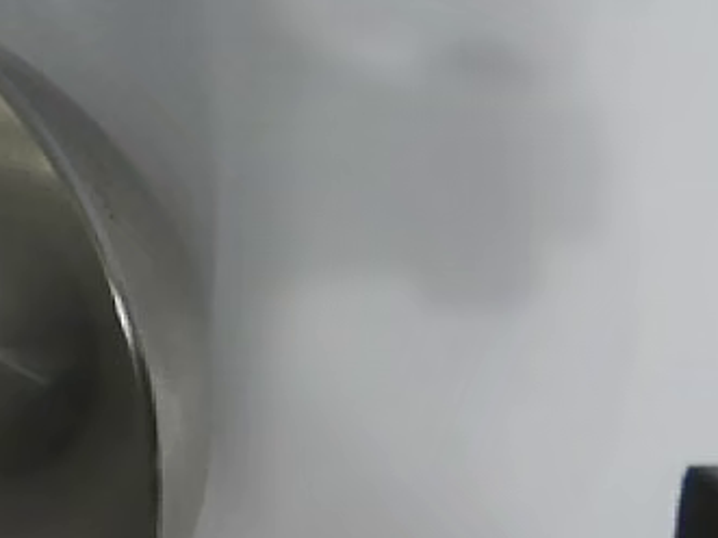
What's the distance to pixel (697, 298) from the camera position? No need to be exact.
Depth: 10 in.
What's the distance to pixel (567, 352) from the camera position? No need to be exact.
Depth: 10 in.
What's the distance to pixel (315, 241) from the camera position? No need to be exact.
Depth: 11 in.
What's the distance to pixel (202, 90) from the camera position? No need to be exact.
Depth: 11 in.
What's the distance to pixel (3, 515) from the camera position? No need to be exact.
Depth: 11 in.
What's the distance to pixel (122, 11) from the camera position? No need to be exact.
Depth: 11 in.
